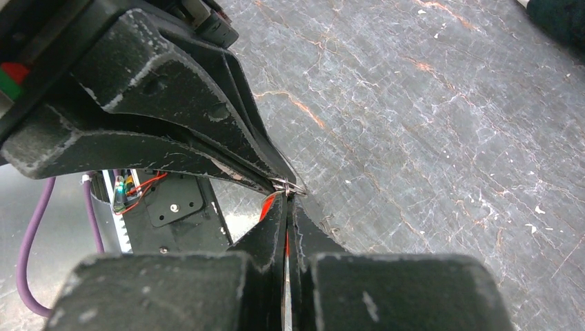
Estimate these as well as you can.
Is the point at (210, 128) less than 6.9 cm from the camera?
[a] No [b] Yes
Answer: [a] No
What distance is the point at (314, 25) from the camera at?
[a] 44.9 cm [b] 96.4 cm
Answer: [a] 44.9 cm
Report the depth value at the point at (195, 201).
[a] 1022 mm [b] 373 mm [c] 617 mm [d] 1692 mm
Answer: [b] 373 mm
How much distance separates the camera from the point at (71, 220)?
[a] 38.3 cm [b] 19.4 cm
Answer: [a] 38.3 cm
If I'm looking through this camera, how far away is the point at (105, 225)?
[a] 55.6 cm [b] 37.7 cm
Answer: [b] 37.7 cm
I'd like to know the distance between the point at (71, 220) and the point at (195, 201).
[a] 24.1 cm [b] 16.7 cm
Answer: [b] 16.7 cm
